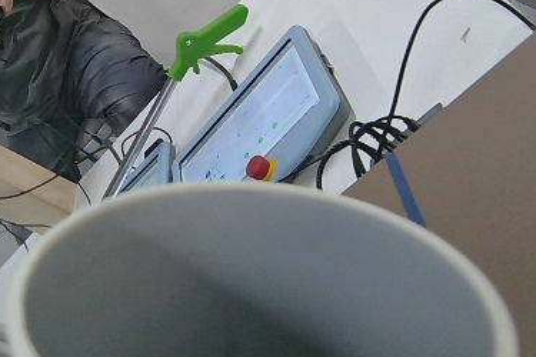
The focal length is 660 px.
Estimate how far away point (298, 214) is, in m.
0.14
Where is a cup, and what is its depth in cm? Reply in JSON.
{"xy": [200, 307], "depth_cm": 15.4}
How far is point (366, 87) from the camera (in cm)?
76.7
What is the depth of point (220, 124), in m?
0.96
